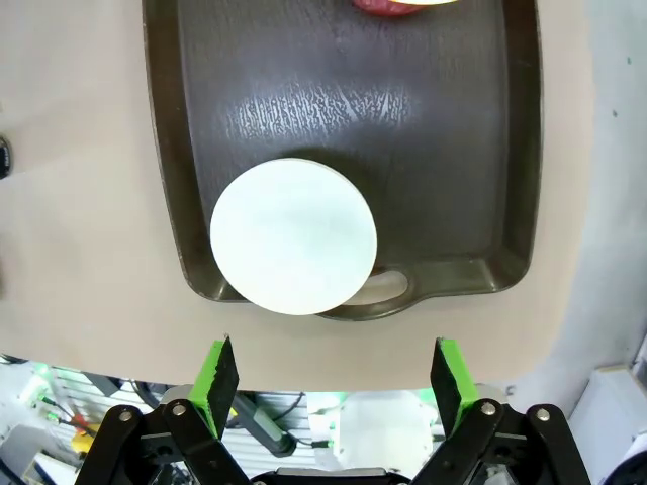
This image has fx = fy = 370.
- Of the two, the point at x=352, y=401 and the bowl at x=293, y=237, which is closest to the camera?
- The bowl at x=293, y=237
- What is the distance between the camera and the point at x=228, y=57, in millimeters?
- 240 mm
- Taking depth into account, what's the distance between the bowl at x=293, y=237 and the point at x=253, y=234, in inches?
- 1.1 in
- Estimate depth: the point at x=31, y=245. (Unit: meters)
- 0.321 m
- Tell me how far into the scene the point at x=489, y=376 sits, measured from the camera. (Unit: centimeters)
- 35.4 cm
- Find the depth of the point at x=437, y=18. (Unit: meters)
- 0.220 m
